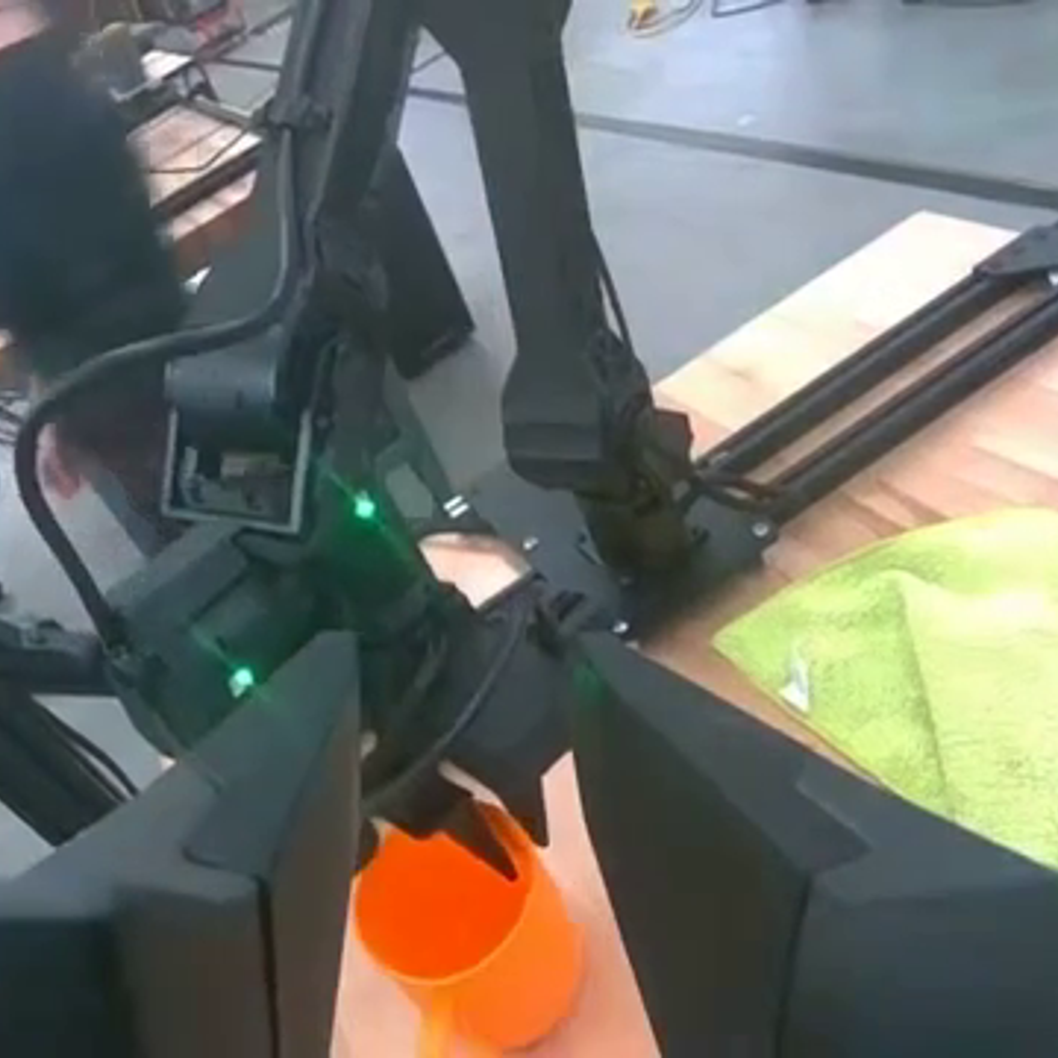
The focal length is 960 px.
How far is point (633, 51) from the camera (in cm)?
413.2
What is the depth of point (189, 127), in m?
2.338
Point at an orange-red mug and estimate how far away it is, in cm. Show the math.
Location: (462, 918)
Edge pixels: (387, 977), (556, 886)
Span in pixels = sqrt((556 - 387)**2 + (977 - 886)**2) = 192 px
Physical span ~ 8.3 cm
Distance = focal length * physical span / span in pixels = 960 * 8.3 / 192 = 41.5 cm
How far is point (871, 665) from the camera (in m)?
0.512
